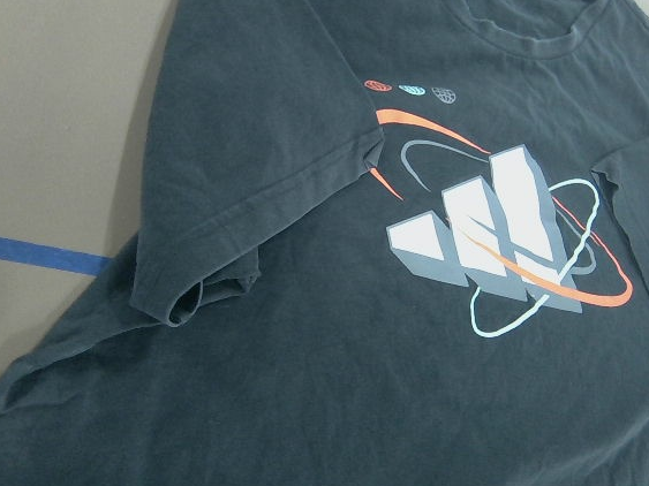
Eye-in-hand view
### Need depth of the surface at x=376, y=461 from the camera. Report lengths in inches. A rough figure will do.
The surface at x=376, y=461 sits about 12 inches away.

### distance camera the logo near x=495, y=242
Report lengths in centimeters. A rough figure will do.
It's about 37 centimeters away.

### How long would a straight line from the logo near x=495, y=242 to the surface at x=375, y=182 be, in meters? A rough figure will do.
Looks like 0.10 meters.

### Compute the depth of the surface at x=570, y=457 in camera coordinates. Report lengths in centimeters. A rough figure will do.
It's about 36 centimeters away.

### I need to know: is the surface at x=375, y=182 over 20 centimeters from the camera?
Yep

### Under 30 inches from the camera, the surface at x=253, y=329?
Yep

